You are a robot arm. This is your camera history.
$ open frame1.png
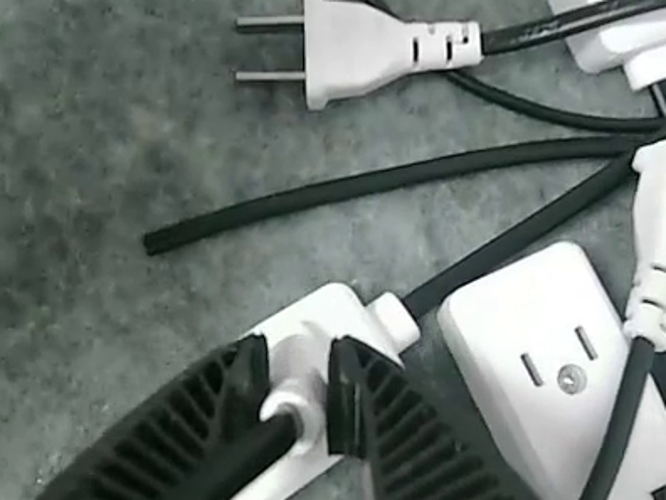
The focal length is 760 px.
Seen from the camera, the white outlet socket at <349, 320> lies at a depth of 5.8 inches.
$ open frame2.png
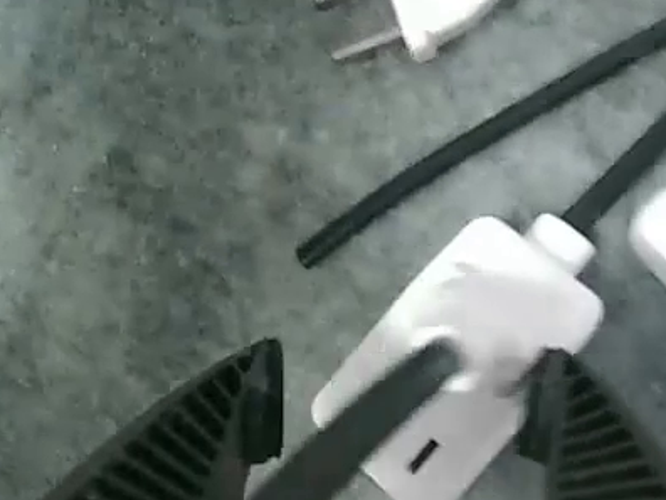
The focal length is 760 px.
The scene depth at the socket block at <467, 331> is 5.2 inches.
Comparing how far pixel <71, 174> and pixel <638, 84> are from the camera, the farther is pixel <71, 174>.
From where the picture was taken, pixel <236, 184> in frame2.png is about 6.4 inches away.
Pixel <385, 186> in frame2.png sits 6.0 inches from the camera.
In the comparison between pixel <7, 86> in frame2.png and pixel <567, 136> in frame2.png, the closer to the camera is pixel <567, 136> in frame2.png.
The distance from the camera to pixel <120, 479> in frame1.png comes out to 3.7 inches.
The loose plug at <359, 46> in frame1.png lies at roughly 6.1 inches from the camera.
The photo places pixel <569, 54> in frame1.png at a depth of 6.3 inches.
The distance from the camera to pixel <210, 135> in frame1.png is 6.1 inches.
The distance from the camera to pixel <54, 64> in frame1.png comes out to 6.1 inches.
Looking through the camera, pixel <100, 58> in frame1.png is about 6.2 inches away.
